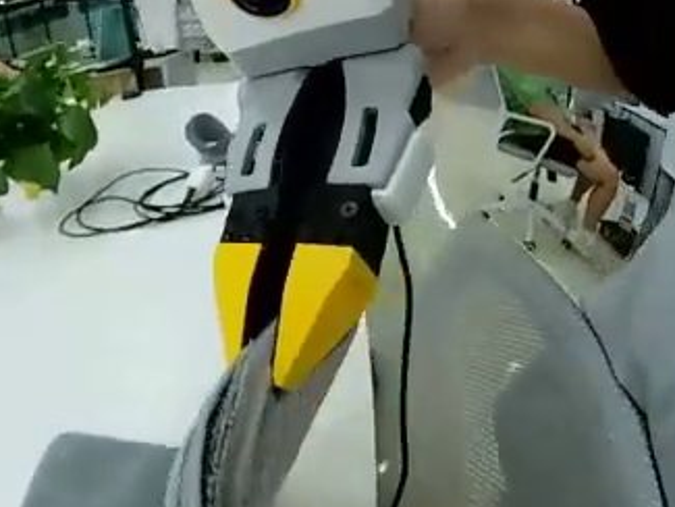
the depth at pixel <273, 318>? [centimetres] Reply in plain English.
Pixel <273, 318> has a depth from the camera of 15.2 cm.

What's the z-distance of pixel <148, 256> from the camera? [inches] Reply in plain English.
The range from the camera to pixel <148, 256> is 22.0 in.

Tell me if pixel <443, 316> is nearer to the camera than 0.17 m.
no

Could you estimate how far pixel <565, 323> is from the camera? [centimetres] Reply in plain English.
Pixel <565, 323> lies at roughly 26.3 cm from the camera.

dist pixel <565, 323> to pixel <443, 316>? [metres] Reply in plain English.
From pixel <565, 323> to pixel <443, 316> it is 0.121 m.

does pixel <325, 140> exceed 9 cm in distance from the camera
yes

